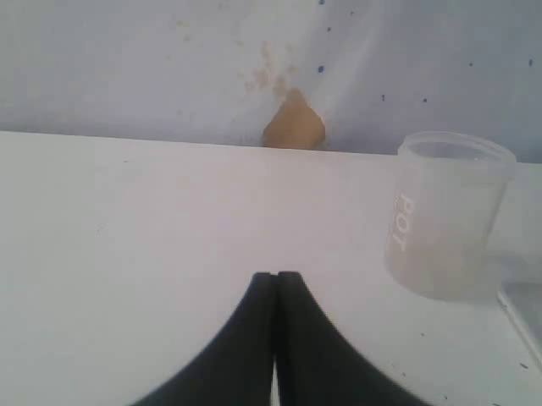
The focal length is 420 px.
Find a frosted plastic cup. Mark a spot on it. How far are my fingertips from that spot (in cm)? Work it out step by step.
Where the fingertips would meet: at (275, 295), depth ≈ 12.0 cm
Frosted plastic cup: at (454, 177), depth ≈ 34.2 cm
Forward = object depth - fingertip depth = 34.2 - 12.0 = 22.2 cm
Right of the fingertips ≈ 14.9 cm
Down from the fingertips ≈ -3.8 cm
Distance = sqrt(forward^2 + right^2 + down^2) = sqrt(22.2^2 + 14.9^2 + (-3.8)^2) = 27.0 cm
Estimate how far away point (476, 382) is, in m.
0.310
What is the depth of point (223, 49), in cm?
62.7
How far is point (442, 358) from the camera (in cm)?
32.9
